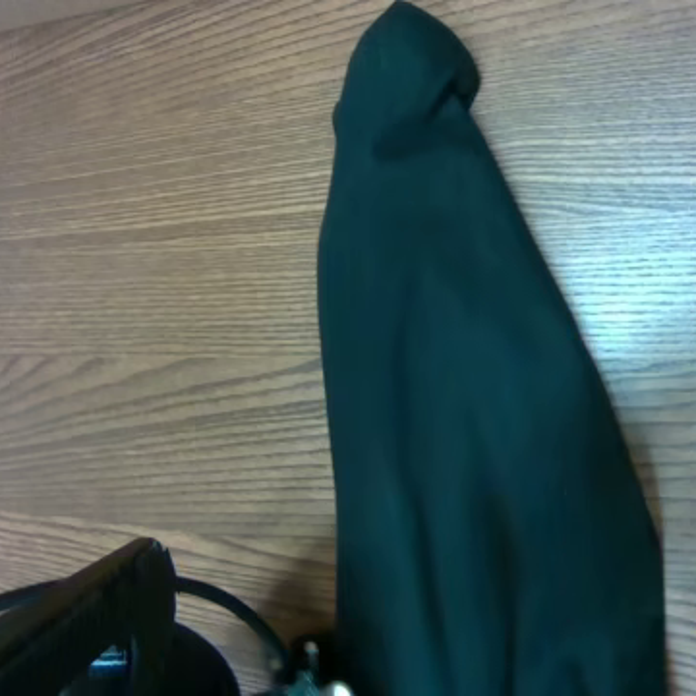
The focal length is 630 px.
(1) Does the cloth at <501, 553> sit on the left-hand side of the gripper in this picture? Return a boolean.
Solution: false
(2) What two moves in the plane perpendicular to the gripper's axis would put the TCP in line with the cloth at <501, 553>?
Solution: Right 3.5 cm and down 18.0 cm.
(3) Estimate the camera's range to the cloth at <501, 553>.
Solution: Approximately 34.9 cm.
